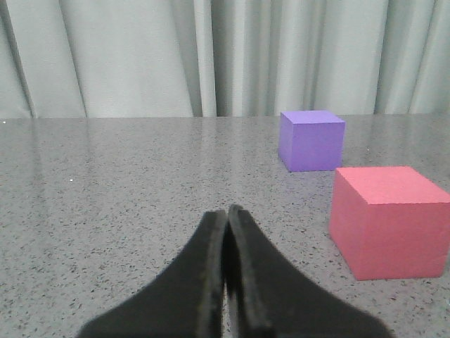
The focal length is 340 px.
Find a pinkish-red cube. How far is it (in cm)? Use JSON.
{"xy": [389, 222], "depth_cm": 22.3}
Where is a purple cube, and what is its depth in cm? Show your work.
Position in the image: (311, 134)
Edges: (279, 141), (342, 141)
Size in pixels = 342 - 279 = 63 px
True size ~ 7.9 cm
Distance = focal length * true size / size in pixels = 340 * 7.9 / 63 = 42.6 cm
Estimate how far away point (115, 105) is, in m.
0.650
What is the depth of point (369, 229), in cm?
22.4
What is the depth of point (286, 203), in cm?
33.7
